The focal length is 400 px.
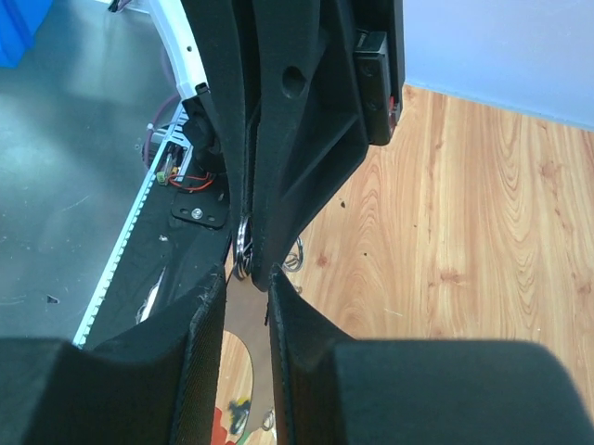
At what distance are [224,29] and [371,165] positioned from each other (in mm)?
481

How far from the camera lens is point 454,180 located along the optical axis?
60.0 centimetres

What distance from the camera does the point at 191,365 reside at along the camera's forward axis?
73 millimetres

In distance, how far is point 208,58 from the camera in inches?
5.28

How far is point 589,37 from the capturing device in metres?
0.622

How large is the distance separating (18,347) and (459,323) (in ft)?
1.750

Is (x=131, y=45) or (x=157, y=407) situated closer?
(x=157, y=407)

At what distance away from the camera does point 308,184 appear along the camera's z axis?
0.562 ft

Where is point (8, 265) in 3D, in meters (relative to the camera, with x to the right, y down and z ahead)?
(-0.333, 0.050, 0.432)

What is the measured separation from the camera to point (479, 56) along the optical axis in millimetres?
678

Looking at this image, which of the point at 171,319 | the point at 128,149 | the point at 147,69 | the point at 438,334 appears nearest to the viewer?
the point at 171,319

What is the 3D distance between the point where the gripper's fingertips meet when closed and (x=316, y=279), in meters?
0.354

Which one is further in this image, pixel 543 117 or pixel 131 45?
pixel 543 117

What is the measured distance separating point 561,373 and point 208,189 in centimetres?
50.3

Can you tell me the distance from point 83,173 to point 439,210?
1.586 ft

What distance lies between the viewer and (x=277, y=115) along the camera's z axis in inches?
5.24

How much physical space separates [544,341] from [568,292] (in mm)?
83

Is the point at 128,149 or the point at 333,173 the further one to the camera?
the point at 128,149

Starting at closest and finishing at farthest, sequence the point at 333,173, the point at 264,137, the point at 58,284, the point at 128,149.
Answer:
the point at 264,137 < the point at 333,173 < the point at 58,284 < the point at 128,149

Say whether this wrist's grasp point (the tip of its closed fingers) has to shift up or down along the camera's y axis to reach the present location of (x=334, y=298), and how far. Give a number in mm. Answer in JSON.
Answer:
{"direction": "down", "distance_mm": 74}

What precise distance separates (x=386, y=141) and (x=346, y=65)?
0.157ft

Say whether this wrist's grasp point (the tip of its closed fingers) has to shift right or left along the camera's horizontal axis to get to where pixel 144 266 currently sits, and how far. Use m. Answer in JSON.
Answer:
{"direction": "left", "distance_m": 0.163}

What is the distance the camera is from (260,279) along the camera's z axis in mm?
156

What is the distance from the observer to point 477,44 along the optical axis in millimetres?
661

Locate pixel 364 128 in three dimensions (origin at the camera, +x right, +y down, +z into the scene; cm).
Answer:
(2.8, -4.0, 17.1)

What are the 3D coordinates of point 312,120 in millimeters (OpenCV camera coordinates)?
(6, -40, 159)

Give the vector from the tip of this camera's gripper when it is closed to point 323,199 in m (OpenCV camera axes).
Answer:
(0.030, -0.029, 0.029)
